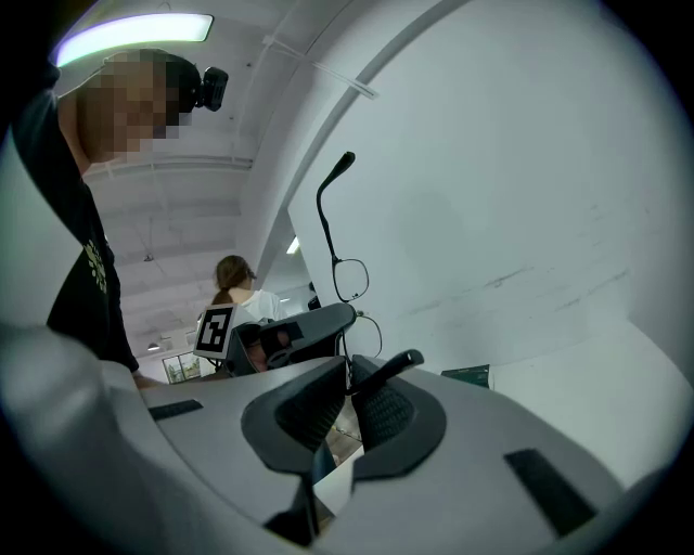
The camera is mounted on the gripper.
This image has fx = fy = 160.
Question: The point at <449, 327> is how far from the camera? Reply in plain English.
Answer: 529mm from the camera.

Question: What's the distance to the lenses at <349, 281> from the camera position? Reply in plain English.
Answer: It's roughly 864mm from the lens.

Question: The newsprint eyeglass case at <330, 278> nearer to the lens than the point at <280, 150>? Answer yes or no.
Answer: The camera can't see the newsprint eyeglass case from here.

